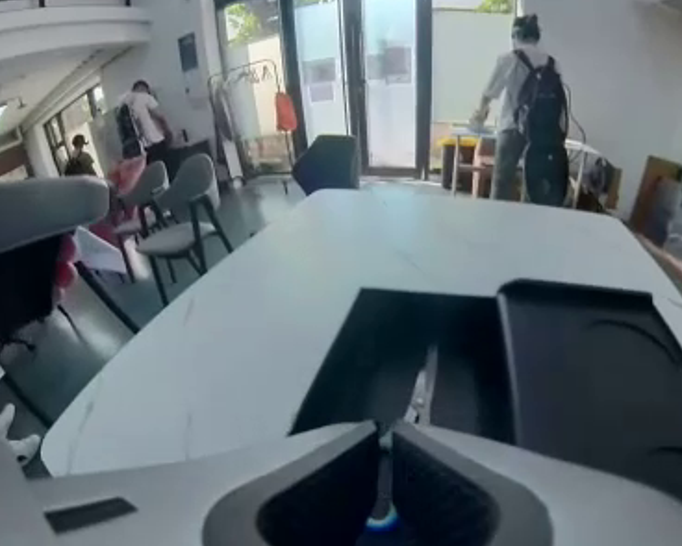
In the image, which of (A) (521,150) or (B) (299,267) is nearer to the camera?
(B) (299,267)

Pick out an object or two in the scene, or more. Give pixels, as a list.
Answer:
- blades [423,372]
- box [588,363]

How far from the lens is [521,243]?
0.414 m

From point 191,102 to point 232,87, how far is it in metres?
0.581

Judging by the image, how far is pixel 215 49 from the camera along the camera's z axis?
2969 mm

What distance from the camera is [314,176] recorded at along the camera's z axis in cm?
138.3

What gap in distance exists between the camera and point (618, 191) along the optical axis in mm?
2205

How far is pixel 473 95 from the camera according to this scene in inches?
103.53

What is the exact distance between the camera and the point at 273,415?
0.766 ft

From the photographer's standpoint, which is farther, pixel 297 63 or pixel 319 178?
pixel 297 63

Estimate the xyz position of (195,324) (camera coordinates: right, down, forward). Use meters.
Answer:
(-0.187, 0.064, 0.345)

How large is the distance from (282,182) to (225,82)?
148.6cm

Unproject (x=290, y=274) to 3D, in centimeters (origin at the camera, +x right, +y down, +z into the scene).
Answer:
(-7.4, 0.3, 41.0)

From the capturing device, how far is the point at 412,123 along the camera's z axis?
3.016 m

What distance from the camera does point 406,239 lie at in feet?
1.511

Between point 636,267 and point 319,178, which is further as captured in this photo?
point 319,178

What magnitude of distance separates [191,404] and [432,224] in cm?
45.4

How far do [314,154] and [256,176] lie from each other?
114.00 inches
